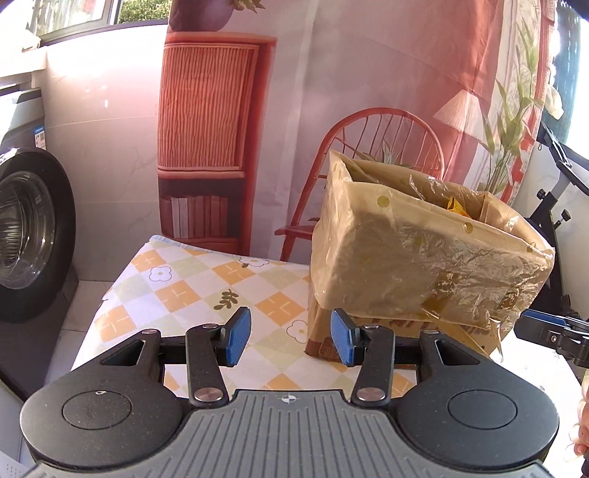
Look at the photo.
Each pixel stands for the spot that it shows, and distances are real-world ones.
How distant is pixel column 500, row 189 from pixel column 432, row 371?
Answer: About 106.0 cm
How distant is pixel column 301, row 79 from pixel column 236, row 185?
Answer: About 25.8 cm
How distant is pixel column 284, row 142 from pixel column 220, row 396?
Answer: About 54.2 cm
